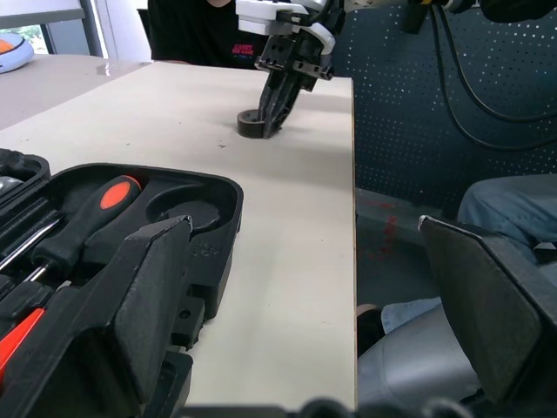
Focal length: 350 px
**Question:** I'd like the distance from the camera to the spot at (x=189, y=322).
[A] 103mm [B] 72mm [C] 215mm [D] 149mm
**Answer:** [D] 149mm

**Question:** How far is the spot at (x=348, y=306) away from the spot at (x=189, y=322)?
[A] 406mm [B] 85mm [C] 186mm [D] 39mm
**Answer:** [B] 85mm

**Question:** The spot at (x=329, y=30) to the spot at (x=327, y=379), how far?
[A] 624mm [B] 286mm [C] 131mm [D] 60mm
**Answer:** [B] 286mm

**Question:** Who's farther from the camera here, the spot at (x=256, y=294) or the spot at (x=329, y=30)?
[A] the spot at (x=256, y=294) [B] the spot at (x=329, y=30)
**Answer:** [B] the spot at (x=329, y=30)

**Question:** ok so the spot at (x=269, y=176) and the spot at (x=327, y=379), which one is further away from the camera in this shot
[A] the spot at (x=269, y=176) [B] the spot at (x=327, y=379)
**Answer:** [A] the spot at (x=269, y=176)

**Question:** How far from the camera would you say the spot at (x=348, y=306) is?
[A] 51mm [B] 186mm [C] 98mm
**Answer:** [B] 186mm

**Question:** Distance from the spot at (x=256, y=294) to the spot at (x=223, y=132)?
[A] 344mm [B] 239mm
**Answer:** [B] 239mm

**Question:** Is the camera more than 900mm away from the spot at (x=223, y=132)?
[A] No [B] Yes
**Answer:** [A] No

